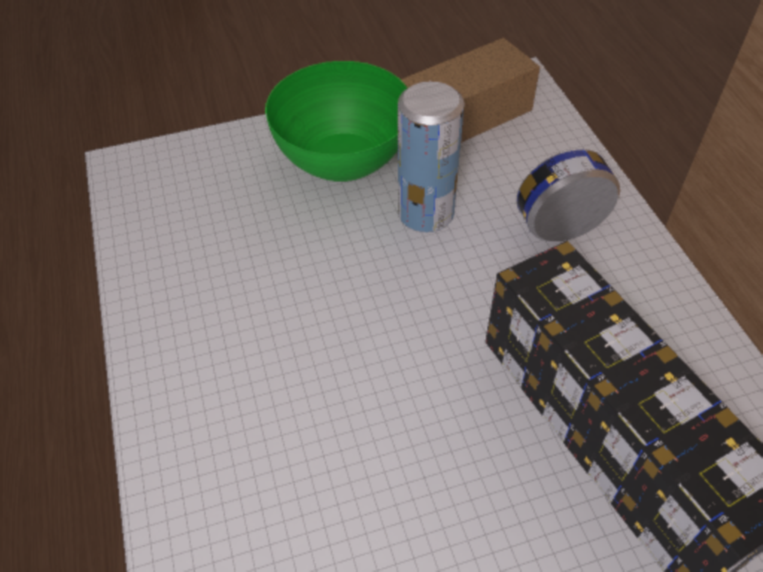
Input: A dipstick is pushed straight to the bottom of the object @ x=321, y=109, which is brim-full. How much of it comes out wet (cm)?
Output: 6.4
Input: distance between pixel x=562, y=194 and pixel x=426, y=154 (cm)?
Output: 11.9
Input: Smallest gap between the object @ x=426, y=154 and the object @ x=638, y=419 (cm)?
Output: 12.1
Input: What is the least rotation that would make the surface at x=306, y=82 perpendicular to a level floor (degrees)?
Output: 11
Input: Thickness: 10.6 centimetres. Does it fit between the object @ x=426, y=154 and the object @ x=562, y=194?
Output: no
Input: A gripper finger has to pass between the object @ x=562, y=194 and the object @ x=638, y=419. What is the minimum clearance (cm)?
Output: 6.7
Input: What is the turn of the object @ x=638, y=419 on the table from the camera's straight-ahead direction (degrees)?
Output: 28
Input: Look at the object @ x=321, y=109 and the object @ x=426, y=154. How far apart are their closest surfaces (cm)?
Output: 1.8
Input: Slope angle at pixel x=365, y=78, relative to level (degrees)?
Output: 78
